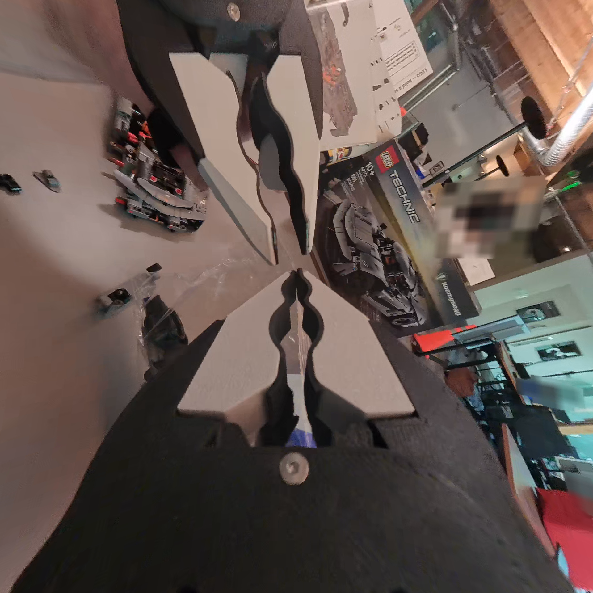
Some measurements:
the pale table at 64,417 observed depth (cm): 21
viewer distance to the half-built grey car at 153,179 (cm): 32
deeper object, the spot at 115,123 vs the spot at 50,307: spot at 115,123
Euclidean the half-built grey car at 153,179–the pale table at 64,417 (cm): 27
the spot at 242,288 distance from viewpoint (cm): 41
